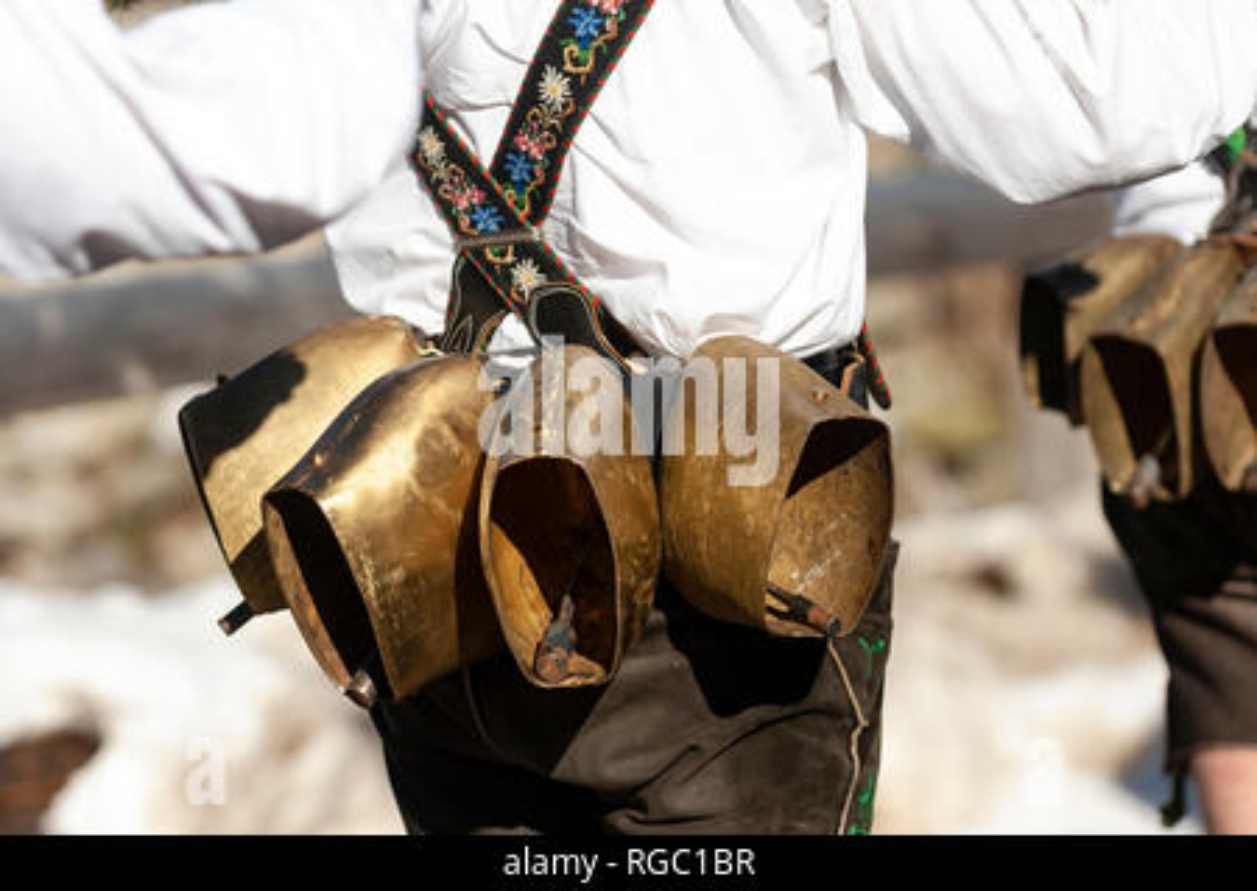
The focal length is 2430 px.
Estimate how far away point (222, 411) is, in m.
1.821
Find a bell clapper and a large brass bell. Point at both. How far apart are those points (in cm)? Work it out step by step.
Bell clapper: pixel (557, 646), depth ≈ 172.3 cm
Large brass bell: pixel (389, 532), depth ≈ 167.1 cm
Offset in the image plane ≈ 14.1 cm
Depth offset = 172.3 - 167.1 = 5.2 cm
Distance = sqrt(offset in the image plane^2 + depth offset^2) = sqrt(14.1^2 + 5.2^2) = 15.0 cm
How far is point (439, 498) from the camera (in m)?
1.697
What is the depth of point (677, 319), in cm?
176.3
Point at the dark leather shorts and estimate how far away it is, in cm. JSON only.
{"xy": [652, 735], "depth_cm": 184.0}
